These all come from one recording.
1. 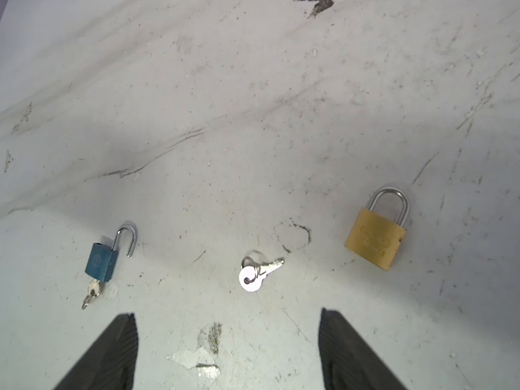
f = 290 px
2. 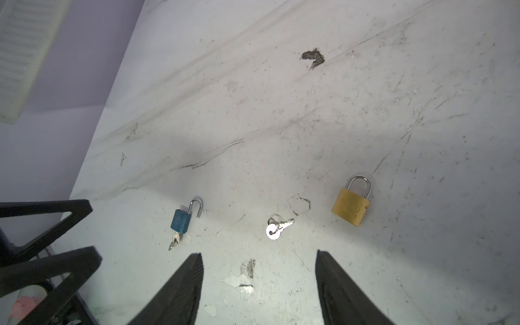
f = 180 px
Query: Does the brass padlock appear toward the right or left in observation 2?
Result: right
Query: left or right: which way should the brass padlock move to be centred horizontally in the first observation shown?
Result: left
